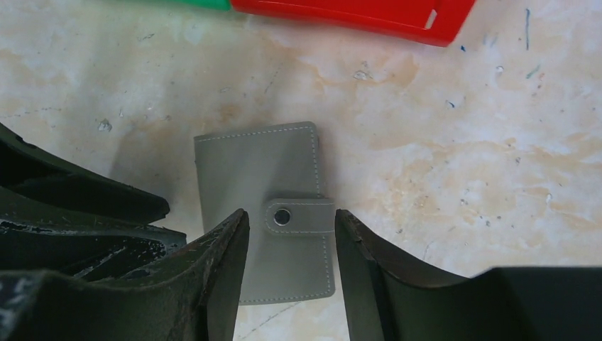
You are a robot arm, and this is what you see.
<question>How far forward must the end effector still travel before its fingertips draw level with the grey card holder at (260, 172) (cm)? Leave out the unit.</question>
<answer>3.5</answer>
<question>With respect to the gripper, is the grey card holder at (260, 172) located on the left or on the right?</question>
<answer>left</answer>
